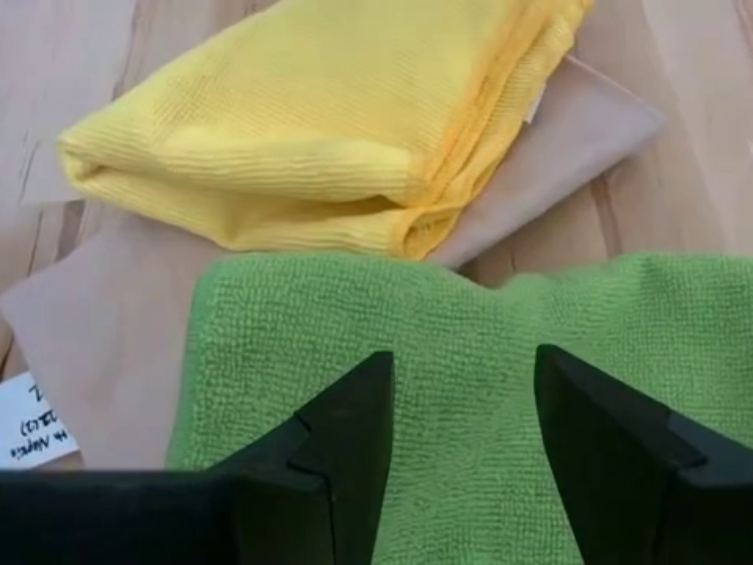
Measure the gap from the fingertips to the beige cloth at (87, 314). (in centimetres) Digits only. -> 17.9
